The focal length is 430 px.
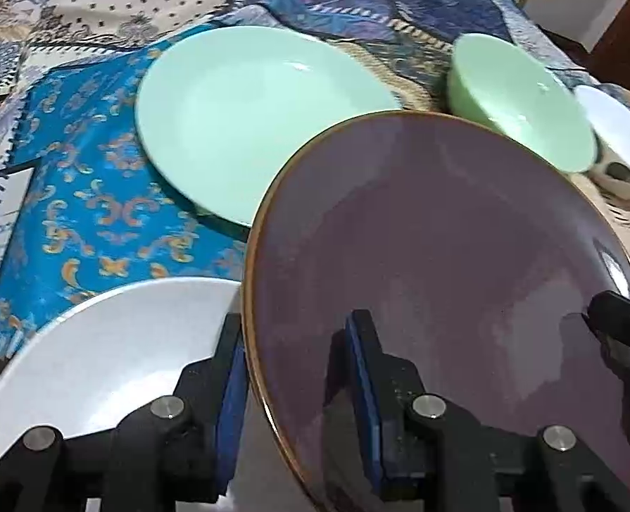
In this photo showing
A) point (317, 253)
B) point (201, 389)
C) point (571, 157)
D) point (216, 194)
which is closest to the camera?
point (201, 389)

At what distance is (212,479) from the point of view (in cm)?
6.9

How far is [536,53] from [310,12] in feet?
1.162

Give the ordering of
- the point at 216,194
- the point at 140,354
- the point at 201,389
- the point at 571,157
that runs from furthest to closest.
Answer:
the point at 571,157, the point at 216,194, the point at 140,354, the point at 201,389

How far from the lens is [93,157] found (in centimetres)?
22.3

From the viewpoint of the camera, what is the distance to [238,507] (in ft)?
0.535

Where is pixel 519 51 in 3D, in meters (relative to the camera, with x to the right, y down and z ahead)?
(0.188, -0.180, 0.329)

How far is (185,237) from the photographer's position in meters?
0.220

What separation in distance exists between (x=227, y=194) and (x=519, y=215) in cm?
15.0

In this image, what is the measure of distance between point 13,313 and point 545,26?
97.63 inches

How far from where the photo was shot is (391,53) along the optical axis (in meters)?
0.335

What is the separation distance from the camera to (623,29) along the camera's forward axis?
1639mm

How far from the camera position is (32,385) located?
0.480ft

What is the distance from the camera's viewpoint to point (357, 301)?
13.7cm

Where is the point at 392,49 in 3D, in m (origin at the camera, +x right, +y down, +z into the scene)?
(0.068, -0.175, 0.336)

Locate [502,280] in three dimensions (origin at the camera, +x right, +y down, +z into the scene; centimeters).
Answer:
(7.6, 1.1, 16.4)

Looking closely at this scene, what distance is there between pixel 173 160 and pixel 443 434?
0.673 ft

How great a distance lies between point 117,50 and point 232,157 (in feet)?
0.855

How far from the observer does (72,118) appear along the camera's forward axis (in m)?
0.253

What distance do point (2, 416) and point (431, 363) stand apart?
0.167m

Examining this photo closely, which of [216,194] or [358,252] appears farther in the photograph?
[216,194]

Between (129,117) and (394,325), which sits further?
(129,117)

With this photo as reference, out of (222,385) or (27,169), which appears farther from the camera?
(27,169)
